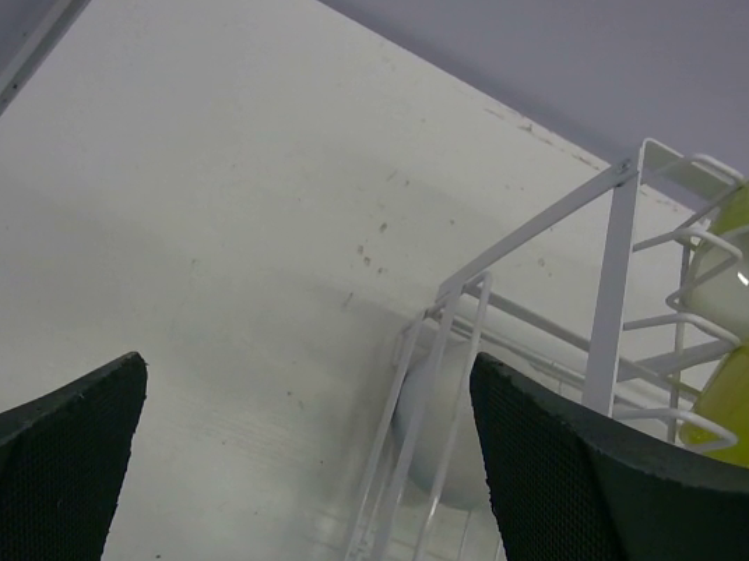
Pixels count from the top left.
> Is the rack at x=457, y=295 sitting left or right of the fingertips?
right
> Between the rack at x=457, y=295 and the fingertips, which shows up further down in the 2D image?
the fingertips
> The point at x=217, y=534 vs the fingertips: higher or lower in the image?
lower
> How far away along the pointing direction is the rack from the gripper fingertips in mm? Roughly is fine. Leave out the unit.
162
